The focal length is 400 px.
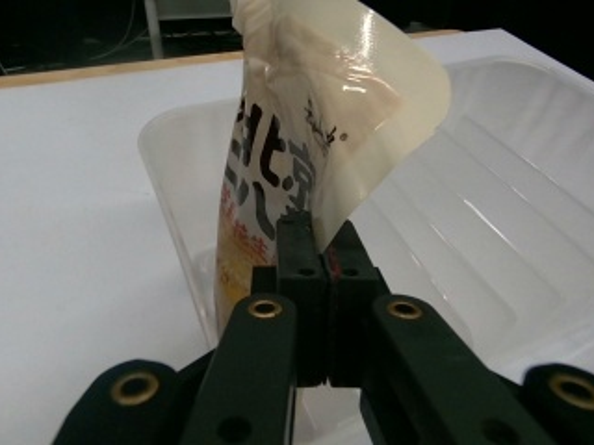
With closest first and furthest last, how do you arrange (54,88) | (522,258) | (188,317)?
1. (188,317)
2. (522,258)
3. (54,88)

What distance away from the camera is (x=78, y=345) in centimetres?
19.3

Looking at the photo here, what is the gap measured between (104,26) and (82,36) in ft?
0.327

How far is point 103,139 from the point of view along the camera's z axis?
12.01 inches

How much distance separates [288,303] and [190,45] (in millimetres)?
1901

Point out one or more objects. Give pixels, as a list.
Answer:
- pouch (314, 139)

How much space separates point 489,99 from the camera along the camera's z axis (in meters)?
0.262

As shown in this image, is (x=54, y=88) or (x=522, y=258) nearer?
(x=522, y=258)

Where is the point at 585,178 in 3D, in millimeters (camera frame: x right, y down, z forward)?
(158, -24, 231)

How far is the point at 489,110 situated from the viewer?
0.266 metres

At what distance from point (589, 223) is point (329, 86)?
8.60 inches

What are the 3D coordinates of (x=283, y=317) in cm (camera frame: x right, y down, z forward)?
(-0.3, 1.6, 6.9)

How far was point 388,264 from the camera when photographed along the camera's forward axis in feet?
0.816

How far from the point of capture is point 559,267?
258 millimetres

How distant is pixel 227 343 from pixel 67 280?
195 mm

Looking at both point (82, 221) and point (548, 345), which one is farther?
point (82, 221)

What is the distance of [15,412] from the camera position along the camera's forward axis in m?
0.170

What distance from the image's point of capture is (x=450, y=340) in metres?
0.064
